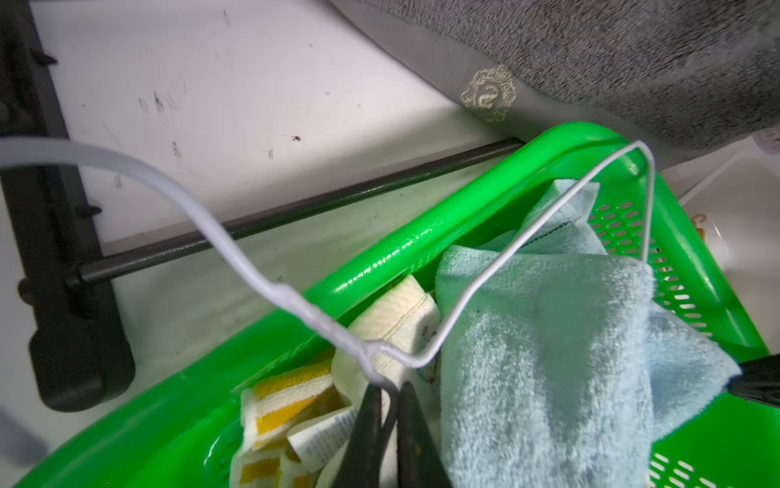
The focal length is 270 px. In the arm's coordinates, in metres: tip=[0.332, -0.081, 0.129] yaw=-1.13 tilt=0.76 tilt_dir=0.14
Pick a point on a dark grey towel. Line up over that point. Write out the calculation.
Dark grey towel: pixel (675, 65)
Where the gripper would land: (345, 351)
Offset right in the picture ≈ 0.195 m
Offset up in the picture ≈ 0.174 m
Picture right, in the arm's axes = (cos(yaw), sin(yaw)) = (cos(-1.13), sin(-1.13)) = (0.427, -0.904)
Picture up, in the arm's axes = (-sin(yaw), cos(yaw)) = (0.904, 0.427)
Move = offset right × picture right + offset up × picture up = 0.195 × (0.427, -0.904) + 0.174 × (0.904, 0.427) = (0.241, -0.102) m
Target = tip + move = (0.332, -0.081) + (0.241, -0.102) = (0.573, -0.183) m
Length of the move = √(0.241² + (-0.102)²) = 0.262 m
Lined up to begin with (within 0.02 m)? 0.262 ≥ 0.02, so no
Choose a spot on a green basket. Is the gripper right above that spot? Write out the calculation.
Green basket: pixel (147, 439)
Where the gripper would land: (345, 351)
Offset right in the picture ≈ -0.078 m
Offset up in the picture ≈ -0.013 m
Picture right, in the arm's axes = (cos(yaw), sin(yaw)) = (cos(-1.13), sin(-1.13)) = (0.427, -0.904)
Picture up, in the arm's axes = (-sin(yaw), cos(yaw)) = (0.904, 0.427)
Move = offset right × picture right + offset up × picture up = -0.078 × (0.427, -0.904) + (-0.013) × (0.904, 0.427) = (-0.045, 0.065) m
Target = tip + move = (0.332, -0.081) + (-0.045, 0.065) = (0.287, -0.016) m
Length of the move = √((-0.045)² + 0.065²) = 0.079 m
Lined up (within 0.02 m)? 0.079 ≥ 0.02, so no
